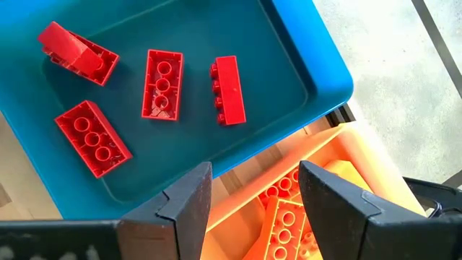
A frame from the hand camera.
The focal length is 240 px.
the blue bin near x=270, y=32 depth along approach from fingertips: 197 mm
TCP lateral offset to the blue bin: right 30 mm
fingertips to the red block near x=84, y=125 along approach axis: 107 mm
the red block near x=84, y=125 lateral offset from the gripper axis: left 150 mm
